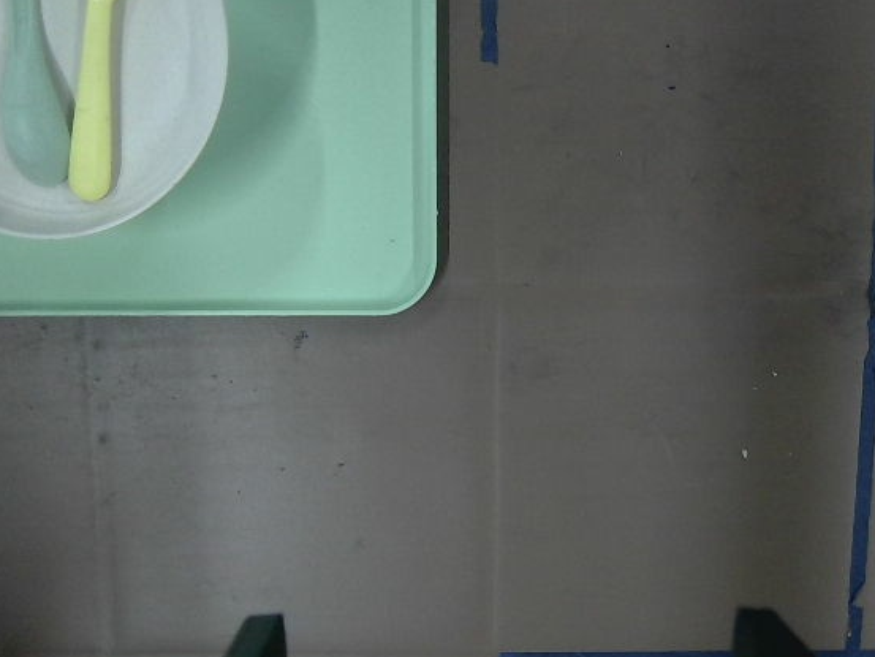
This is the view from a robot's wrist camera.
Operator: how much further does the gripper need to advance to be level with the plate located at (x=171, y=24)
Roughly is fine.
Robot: The forward distance from the fingertips along the gripper's axis to the plate located at (x=171, y=24) is 11 inches.
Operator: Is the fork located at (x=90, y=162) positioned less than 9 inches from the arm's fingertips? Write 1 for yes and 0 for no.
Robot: 0
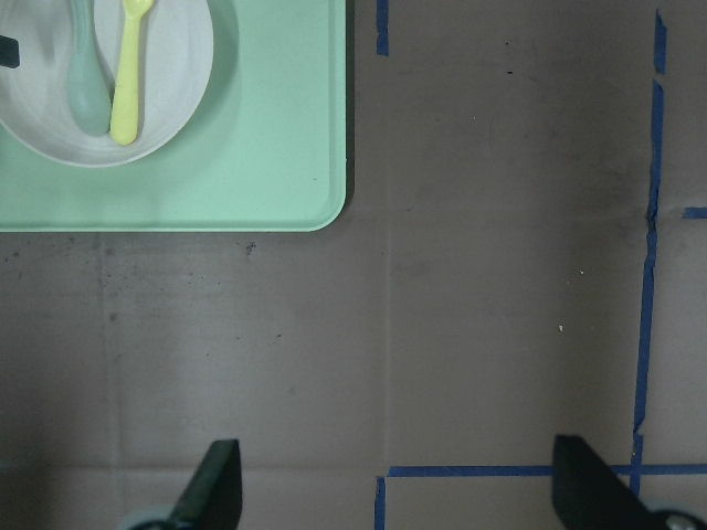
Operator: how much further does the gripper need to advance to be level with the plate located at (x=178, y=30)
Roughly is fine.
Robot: The forward distance from the fingertips along the gripper's axis to the plate located at (x=178, y=30) is 11 inches.
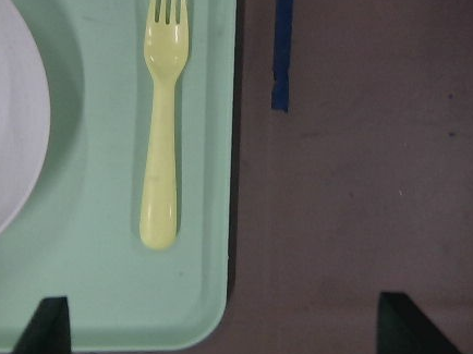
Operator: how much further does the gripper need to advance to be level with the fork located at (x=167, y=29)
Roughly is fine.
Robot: The forward distance from the fingertips along the gripper's axis to the fork located at (x=167, y=29) is 5 inches.
